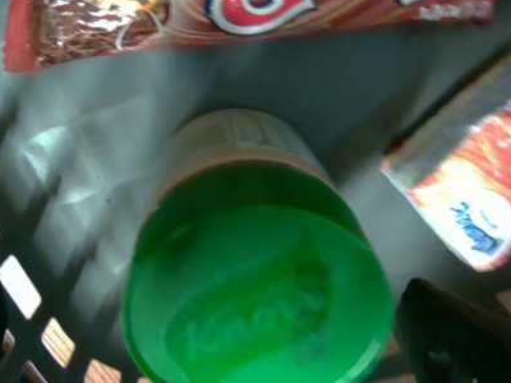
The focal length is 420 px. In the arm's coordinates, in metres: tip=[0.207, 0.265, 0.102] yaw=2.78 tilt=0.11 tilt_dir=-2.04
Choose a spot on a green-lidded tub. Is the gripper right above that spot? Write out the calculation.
Green-lidded tub: pixel (257, 305)
Where the gripper would land: (195, 293)
Offset right in the image ≈ 0.014 m
Offset up in the image ≈ -0.003 m
Image right, in the arm's axes = (cos(yaw), sin(yaw)) = (cos(2.78), sin(2.78)) = (-0.935, 0.354)
Image up, in the arm's axes = (-sin(yaw), cos(yaw)) = (-0.354, -0.935)
Move = offset right × image right + offset up × image up = 0.014 × (-0.935, 0.354) + (-0.003) × (-0.354, -0.935) = (-0.012, 0.008) m
Target = tip + move = (0.207, 0.265) + (-0.012, 0.008) = (0.195, 0.273) m
Distance to move = √((-0.012)² + 0.008²) = 0.014 m
Lined up (within 0.02 m)? 0.014 < 0.02, so yes
